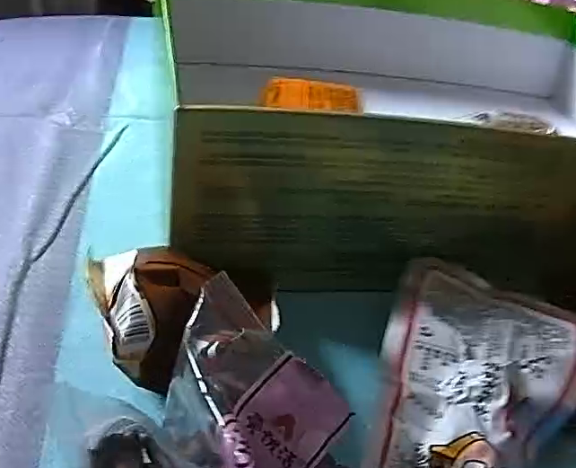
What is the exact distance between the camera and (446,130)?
20.7 cm

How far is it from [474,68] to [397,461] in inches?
12.69

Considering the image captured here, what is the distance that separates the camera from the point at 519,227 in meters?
0.237

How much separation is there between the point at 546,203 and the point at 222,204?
0.382ft

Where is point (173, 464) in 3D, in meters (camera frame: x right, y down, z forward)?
(-0.022, 0.044, 0.123)

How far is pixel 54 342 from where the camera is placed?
19.9 centimetres

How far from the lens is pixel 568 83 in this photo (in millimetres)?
426

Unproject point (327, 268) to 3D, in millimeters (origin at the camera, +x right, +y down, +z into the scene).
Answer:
(14, 12, 233)

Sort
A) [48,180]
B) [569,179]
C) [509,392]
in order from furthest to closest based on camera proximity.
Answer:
[48,180] → [569,179] → [509,392]

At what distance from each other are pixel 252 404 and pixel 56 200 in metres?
0.157

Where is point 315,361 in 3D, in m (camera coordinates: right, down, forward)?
(0.009, 0.040, 0.211)

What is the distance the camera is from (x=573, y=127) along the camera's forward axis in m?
0.415

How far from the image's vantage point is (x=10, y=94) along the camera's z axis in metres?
0.337

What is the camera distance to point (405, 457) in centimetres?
16.5

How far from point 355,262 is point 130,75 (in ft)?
0.670

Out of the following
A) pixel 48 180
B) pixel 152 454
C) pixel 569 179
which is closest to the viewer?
pixel 152 454

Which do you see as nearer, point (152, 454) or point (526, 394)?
point (152, 454)

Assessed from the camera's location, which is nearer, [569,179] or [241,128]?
[241,128]

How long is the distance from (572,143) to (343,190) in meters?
0.083

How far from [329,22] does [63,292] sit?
0.808 feet

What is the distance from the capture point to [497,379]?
0.182 metres

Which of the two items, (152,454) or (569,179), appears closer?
(152,454)

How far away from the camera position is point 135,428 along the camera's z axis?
0.418 feet
